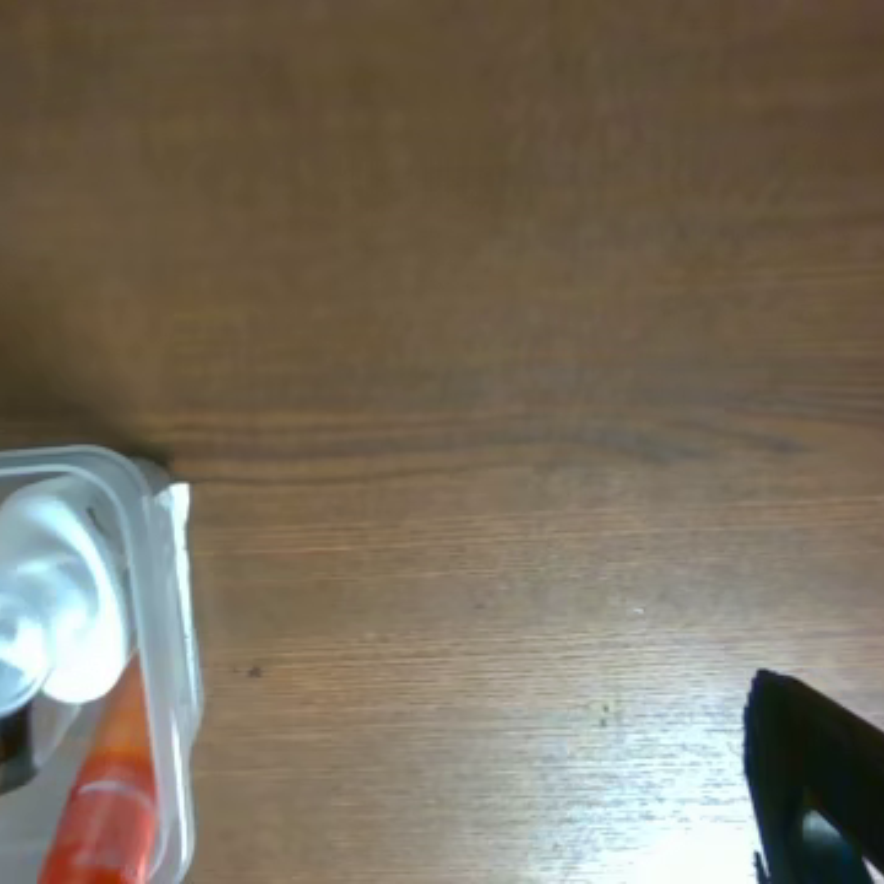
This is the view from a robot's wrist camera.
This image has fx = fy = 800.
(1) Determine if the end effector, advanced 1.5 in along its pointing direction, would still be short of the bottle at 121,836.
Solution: yep
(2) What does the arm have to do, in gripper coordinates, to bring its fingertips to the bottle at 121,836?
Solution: left 5.6 cm, down 11.8 cm and forward 8.0 cm
